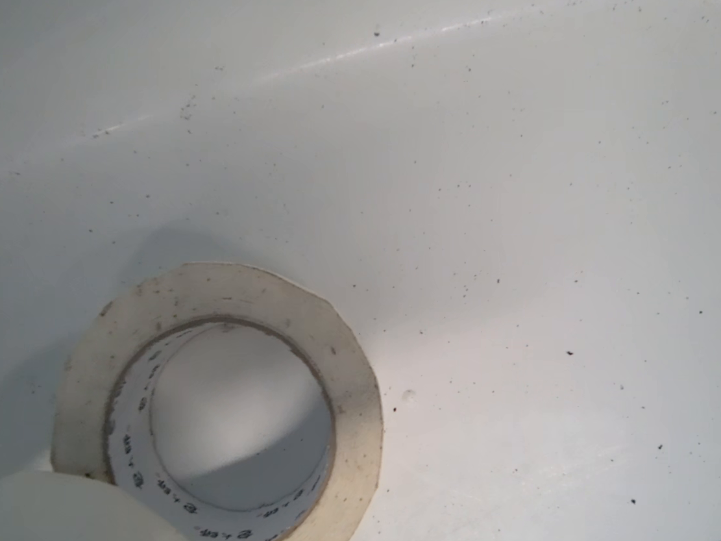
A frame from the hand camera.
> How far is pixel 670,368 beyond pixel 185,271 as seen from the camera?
3.1 centimetres
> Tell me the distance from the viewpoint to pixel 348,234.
18.8 centimetres
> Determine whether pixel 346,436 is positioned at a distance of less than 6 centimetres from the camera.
No
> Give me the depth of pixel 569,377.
18.8 centimetres
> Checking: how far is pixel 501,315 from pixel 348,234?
7.4 centimetres
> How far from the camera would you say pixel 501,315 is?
18.8 centimetres
